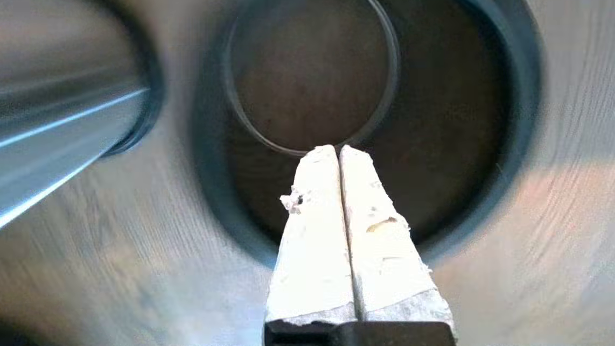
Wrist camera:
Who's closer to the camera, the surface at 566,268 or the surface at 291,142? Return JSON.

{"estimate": "surface at 291,142"}

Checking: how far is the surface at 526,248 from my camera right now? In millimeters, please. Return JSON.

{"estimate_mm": 666}

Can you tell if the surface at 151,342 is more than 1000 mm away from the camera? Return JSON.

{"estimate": false}

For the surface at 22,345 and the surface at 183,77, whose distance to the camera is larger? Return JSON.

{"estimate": "surface at 22,345"}

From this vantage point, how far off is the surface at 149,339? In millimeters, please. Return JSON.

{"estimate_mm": 631}

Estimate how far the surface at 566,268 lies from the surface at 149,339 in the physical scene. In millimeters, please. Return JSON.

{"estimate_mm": 824}

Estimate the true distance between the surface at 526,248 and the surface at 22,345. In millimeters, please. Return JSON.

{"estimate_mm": 924}

